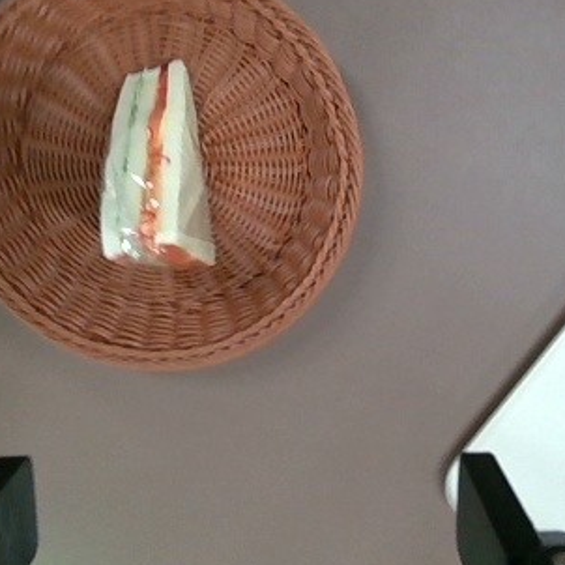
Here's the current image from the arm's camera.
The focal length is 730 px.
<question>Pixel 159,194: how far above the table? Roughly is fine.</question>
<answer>about 11cm</answer>
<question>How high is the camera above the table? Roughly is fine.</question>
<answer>about 56cm</answer>
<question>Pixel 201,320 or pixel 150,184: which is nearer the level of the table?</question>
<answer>pixel 201,320</answer>
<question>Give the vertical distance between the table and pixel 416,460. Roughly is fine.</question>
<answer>about 0cm</answer>
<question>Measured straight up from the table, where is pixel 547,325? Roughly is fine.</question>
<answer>about 0cm</answer>
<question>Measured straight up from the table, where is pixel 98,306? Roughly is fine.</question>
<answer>about 3cm</answer>
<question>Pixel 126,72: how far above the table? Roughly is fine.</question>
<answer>about 2cm</answer>
